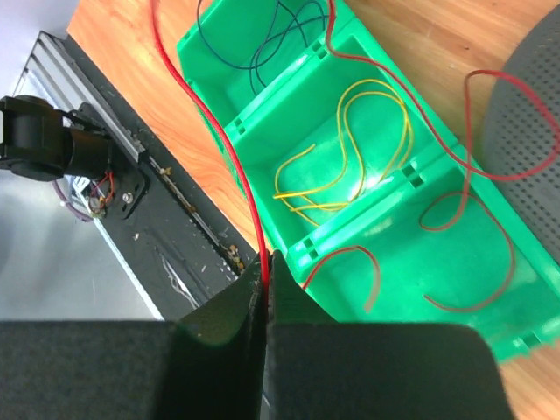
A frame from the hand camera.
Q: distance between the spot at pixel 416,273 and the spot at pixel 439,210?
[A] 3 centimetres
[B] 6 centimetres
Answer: [B] 6 centimetres
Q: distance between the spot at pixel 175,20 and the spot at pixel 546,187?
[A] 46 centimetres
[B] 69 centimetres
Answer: [A] 46 centimetres
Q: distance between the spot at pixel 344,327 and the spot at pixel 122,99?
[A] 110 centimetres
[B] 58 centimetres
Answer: [B] 58 centimetres
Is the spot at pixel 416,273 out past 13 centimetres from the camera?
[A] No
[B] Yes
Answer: [B] Yes
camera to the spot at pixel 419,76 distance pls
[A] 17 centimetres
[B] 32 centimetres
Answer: [B] 32 centimetres
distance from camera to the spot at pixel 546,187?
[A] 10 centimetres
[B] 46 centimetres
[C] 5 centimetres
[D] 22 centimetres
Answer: [D] 22 centimetres
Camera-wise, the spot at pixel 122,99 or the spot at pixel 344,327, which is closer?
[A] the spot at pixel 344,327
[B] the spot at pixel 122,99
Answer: [A] the spot at pixel 344,327
